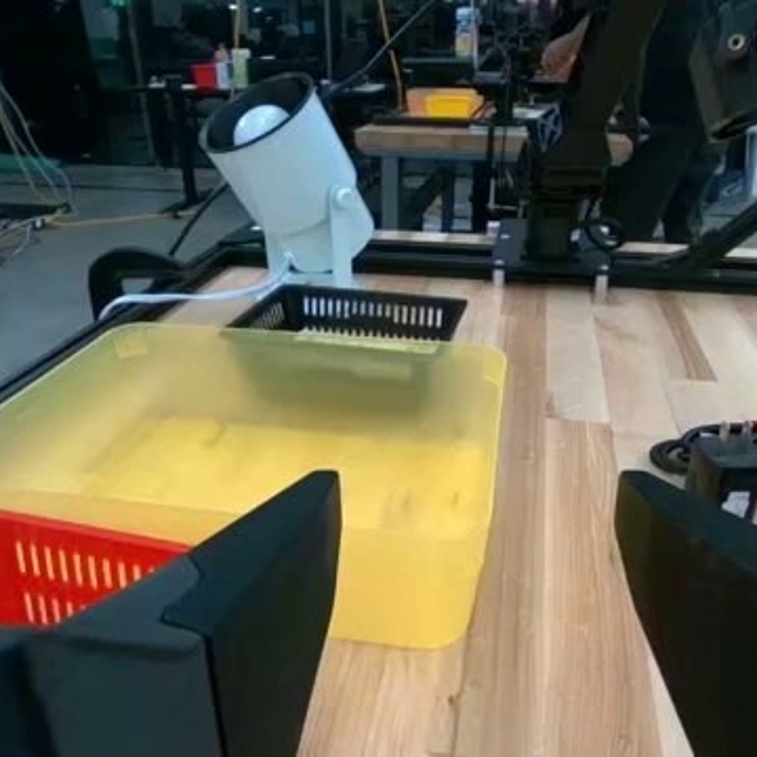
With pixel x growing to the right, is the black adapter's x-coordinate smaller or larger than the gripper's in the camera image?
larger
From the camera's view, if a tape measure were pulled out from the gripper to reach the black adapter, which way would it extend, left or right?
right
